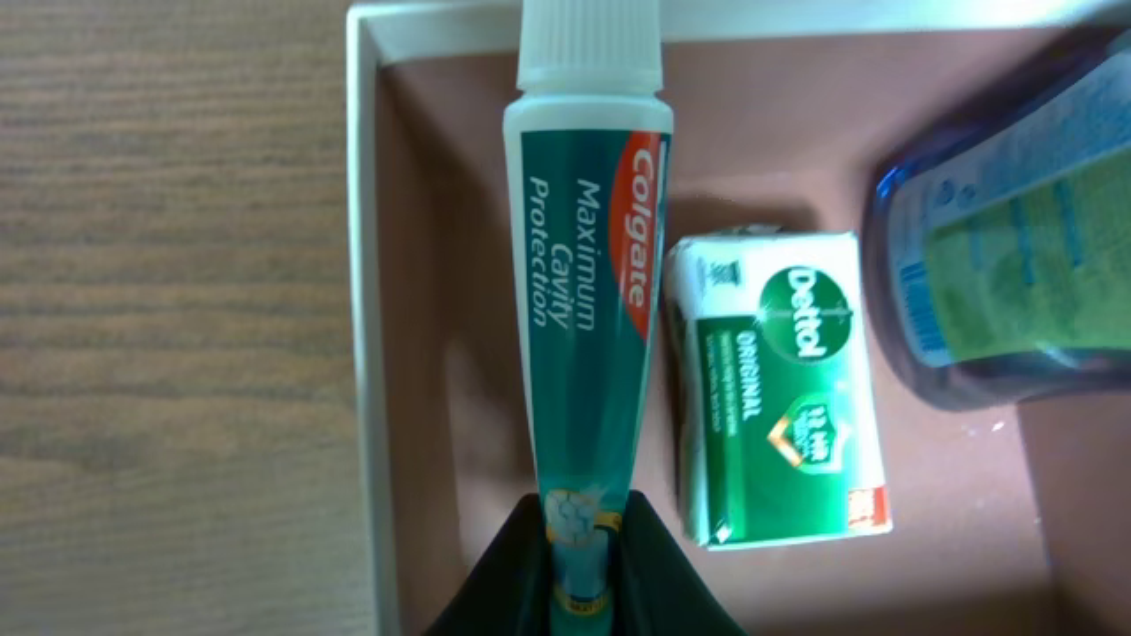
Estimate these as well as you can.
**Which appears later when sweeping across the photo from right to left, the green soap pack or the toothpaste tube?**
the toothpaste tube

**First claim: the green soap pack is closer to the camera than the toothpaste tube. Second claim: the toothpaste tube is closer to the camera than the green soap pack. Which should be accepted, the first claim or the second claim?**
the second claim

**Shove the toothpaste tube away from the green soap pack: does it go right or left in this picture?**
left

